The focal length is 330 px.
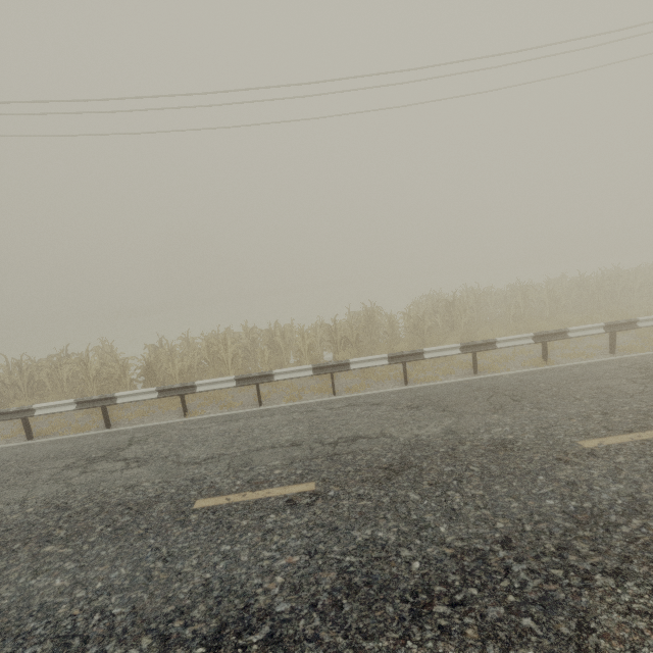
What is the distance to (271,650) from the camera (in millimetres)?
2795

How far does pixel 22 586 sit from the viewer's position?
3736mm

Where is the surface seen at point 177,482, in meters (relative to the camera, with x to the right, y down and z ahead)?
(-2.46, 2.56, 5.38)

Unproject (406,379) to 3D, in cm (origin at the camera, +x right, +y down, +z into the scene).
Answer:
(220, 145, 898)

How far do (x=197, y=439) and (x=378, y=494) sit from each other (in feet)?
13.9

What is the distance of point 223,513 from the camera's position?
4480 mm

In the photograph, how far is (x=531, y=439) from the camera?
5.29 metres

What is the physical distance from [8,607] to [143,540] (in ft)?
4.22

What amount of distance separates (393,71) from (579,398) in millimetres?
12892

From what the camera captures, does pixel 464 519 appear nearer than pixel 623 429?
Yes

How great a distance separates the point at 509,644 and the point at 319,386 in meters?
7.10

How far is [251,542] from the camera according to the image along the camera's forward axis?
394 cm

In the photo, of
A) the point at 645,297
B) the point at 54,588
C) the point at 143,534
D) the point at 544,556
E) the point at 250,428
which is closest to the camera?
the point at 544,556

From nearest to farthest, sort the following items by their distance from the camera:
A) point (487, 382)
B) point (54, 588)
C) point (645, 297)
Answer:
1. point (54, 588)
2. point (487, 382)
3. point (645, 297)

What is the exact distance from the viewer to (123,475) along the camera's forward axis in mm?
5785

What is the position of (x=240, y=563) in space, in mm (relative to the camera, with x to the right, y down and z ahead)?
(-968, 2662, 3664)

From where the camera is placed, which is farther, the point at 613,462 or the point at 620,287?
the point at 620,287

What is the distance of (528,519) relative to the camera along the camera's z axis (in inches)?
148

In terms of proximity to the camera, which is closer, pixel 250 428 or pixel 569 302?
pixel 250 428

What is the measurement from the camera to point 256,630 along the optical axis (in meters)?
2.97

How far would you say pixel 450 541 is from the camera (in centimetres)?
361
